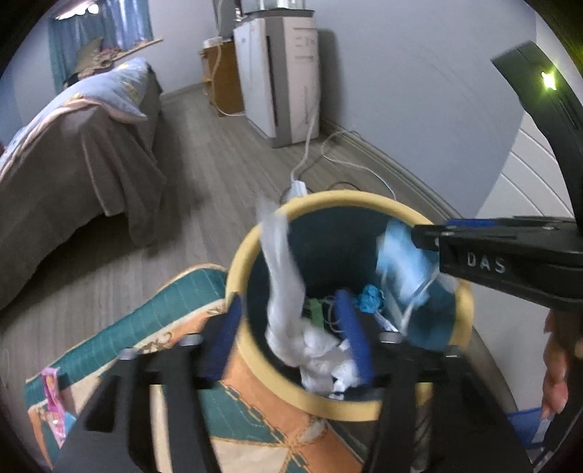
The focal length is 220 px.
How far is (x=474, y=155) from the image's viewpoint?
38.3cm

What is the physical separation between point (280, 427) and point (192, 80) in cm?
317.2

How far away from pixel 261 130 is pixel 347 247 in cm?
83.8

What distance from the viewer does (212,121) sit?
3.926 feet

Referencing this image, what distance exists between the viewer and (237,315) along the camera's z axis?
101mm

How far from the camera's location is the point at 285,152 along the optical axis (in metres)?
0.854

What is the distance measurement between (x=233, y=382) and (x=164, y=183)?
71.1cm

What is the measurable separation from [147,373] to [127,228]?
2.578 feet

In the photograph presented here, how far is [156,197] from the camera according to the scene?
64.2cm

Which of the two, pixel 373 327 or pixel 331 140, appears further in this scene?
pixel 331 140

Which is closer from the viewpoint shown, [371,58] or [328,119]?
[371,58]

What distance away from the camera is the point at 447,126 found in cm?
41.8

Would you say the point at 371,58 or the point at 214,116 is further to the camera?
the point at 214,116

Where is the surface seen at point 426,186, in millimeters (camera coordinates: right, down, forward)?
(409, -164, 581)

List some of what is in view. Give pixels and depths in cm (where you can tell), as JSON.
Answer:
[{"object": "white appliance", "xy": [277, 73], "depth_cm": 64.4}, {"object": "pink wrapper", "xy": [53, 404]}, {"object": "bed", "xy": [73, 146]}, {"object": "patterned rug", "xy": [190, 302], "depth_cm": 21.6}, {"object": "light blue face mask", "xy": [405, 266]}]

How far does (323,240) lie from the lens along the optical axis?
30.5 centimetres

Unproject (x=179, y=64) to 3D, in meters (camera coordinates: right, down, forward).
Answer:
(-1.371, -2.145, 1.848)

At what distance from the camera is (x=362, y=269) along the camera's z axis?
35.8 centimetres
